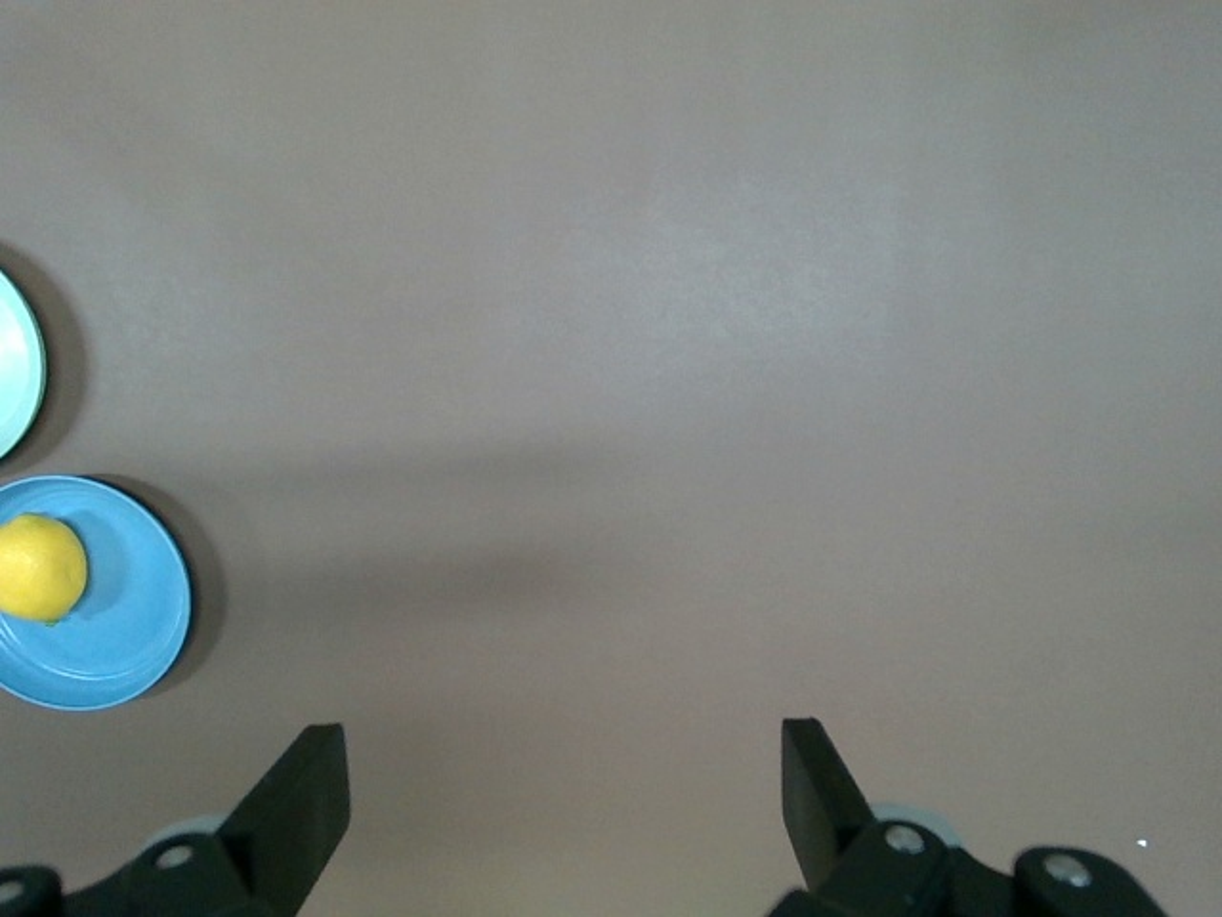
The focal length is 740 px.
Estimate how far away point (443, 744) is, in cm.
63.7
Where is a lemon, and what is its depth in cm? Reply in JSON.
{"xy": [41, 568], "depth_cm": 55.6}
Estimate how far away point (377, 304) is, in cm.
58.2
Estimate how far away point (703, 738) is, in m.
0.636
